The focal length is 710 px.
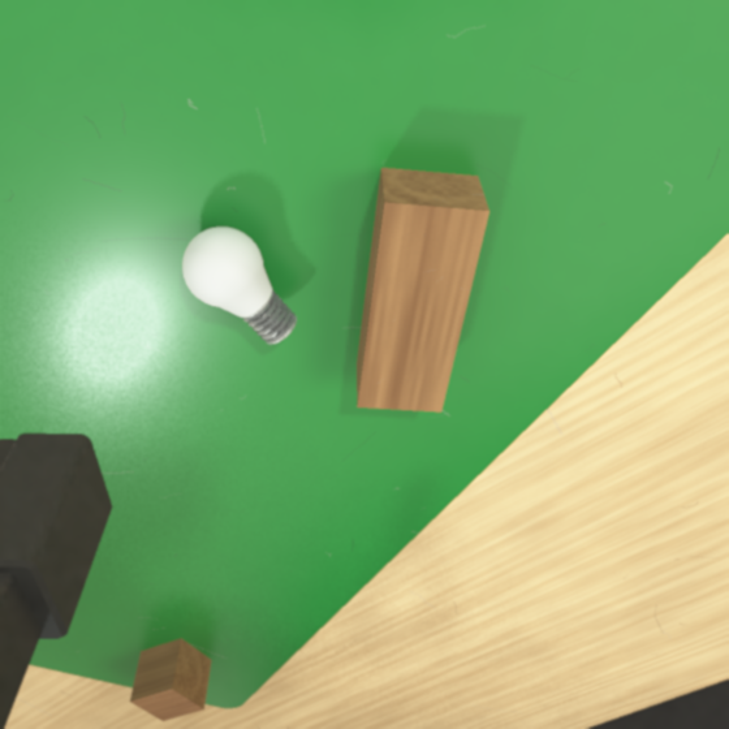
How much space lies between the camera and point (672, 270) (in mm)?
242

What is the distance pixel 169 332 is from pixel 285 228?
60 millimetres

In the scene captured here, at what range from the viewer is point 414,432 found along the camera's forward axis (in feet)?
0.950

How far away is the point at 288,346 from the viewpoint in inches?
10.20

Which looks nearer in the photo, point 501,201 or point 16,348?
point 501,201

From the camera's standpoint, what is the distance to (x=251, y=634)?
15.29 inches

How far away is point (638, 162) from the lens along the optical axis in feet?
0.709

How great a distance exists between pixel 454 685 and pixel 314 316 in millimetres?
288

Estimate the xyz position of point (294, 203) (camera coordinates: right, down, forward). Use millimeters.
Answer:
(-22, -50, 222)

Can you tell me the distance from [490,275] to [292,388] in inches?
3.40

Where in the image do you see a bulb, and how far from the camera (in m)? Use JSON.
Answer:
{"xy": [236, 281], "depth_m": 0.213}

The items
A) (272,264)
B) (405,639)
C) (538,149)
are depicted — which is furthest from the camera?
(405,639)

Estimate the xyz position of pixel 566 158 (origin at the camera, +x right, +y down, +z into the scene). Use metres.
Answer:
(0.061, -0.062, 0.215)

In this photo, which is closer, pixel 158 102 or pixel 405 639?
pixel 158 102

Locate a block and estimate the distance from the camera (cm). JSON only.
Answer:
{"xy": [418, 287], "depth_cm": 21.7}

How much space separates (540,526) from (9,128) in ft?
0.873

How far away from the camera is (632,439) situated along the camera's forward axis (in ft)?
0.970

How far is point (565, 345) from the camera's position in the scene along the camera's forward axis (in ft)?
0.859

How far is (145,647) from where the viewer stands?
0.395m

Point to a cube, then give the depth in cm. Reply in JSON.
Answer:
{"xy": [171, 680], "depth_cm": 37.2}
